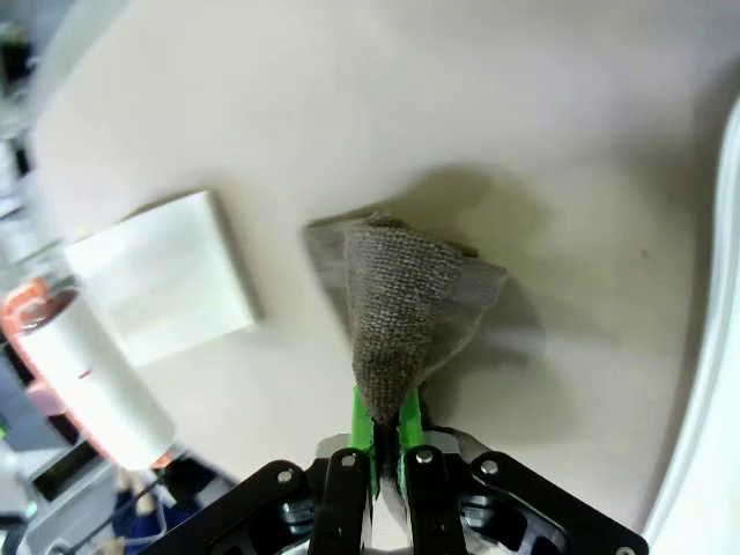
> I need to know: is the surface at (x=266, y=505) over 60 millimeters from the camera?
yes
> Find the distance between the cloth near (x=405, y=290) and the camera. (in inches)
4.9 inches
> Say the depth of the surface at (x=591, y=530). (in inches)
2.7 inches
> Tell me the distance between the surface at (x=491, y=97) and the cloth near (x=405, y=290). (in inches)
3.5 inches
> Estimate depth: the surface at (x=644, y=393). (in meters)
0.164 meters
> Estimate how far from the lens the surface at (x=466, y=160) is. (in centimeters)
16.9 centimeters
